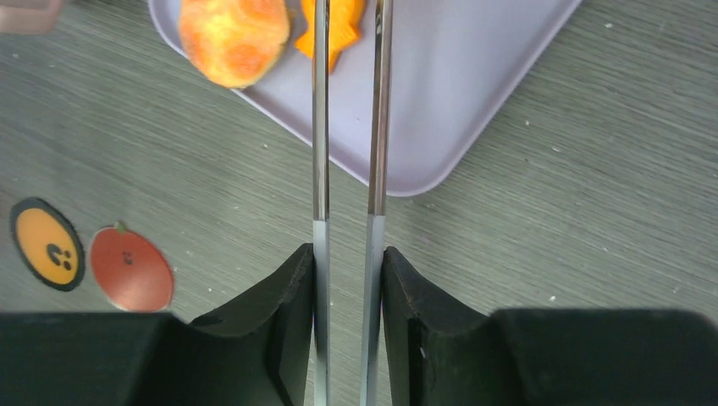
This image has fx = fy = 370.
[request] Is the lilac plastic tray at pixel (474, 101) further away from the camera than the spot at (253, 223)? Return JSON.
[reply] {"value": false}
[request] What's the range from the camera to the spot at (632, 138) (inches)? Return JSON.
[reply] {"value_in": 7.5}
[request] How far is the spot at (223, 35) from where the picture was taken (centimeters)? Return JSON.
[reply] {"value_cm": 19.5}
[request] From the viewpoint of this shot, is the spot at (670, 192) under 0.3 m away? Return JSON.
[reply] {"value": true}
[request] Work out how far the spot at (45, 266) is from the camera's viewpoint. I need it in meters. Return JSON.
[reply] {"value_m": 0.342}
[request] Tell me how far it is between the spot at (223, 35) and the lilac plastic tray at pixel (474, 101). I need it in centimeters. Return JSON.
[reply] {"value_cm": 14.2}
